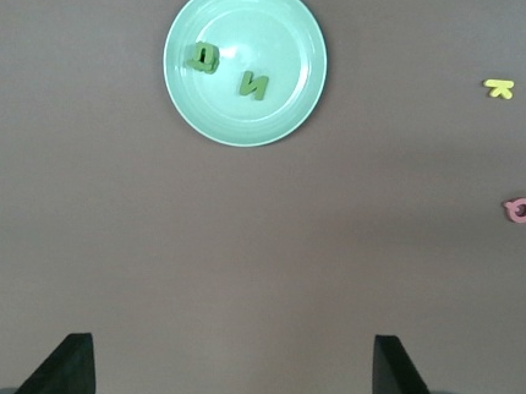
Input: How wide is the green plate located at (277, 32) from the gripper's point of view, in cm?
Output: 20.0 centimeters
